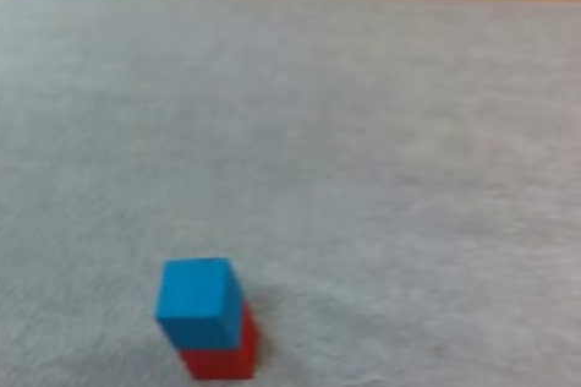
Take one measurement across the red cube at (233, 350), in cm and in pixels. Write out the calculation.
Real size ≈ 4.9 cm
Endpoints: (195, 379), (257, 334)
Apparent size = √((257 - 195)² + (379 - 334)²) = 77 px
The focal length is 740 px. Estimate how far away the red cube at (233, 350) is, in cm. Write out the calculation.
Depth = focal length · real size / apparent size = 740 · 4.9 / 77 = 47.1 cm
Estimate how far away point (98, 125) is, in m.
0.64
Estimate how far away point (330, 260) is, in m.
0.51
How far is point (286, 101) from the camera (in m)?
0.60
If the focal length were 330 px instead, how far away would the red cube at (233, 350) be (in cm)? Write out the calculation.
Depth = focal length · real size / apparent size = 330 · 4.9 / 77 = 21.0 cm
